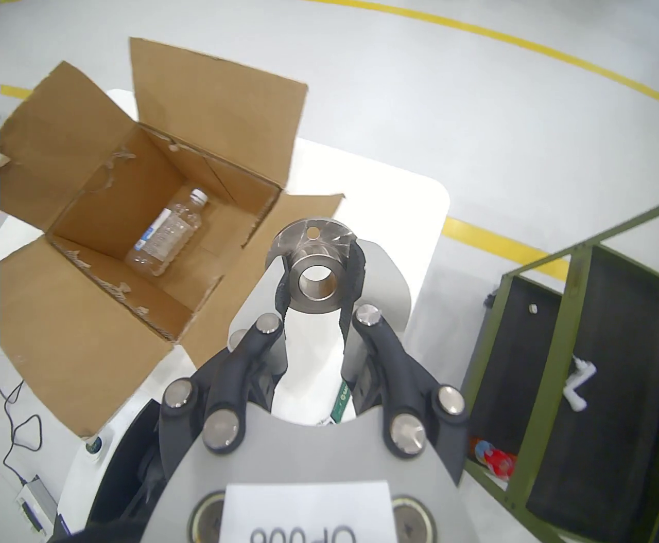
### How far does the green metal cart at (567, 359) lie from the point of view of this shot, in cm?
About 49.7 cm from the camera.

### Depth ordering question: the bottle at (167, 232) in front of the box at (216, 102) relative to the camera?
No.

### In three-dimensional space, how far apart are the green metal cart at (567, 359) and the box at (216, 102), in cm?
Around 82.5 cm.

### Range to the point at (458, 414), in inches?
About 2.5 in from the camera.

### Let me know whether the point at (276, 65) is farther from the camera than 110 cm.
Yes.

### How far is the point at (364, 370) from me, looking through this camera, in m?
The depth is 0.083 m.

